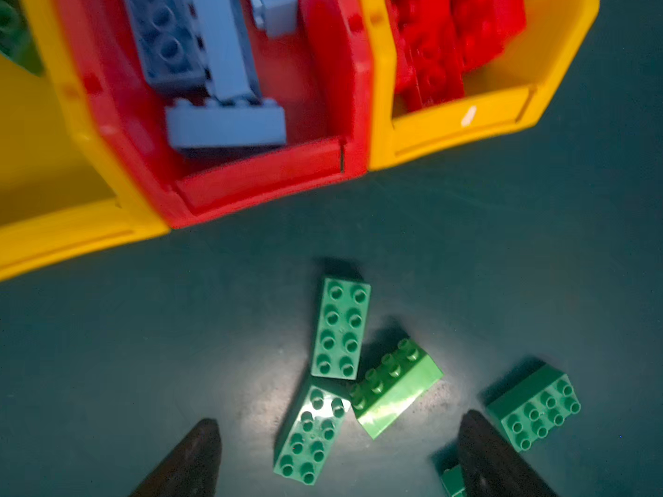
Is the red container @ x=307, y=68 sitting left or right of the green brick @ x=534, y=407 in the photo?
Left.
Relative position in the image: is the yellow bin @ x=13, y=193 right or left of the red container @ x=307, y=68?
Left.
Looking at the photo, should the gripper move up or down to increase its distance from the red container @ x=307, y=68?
Down.
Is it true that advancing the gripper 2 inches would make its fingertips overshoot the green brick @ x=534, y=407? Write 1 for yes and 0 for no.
0
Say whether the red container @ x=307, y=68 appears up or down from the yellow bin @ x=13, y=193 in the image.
Up.
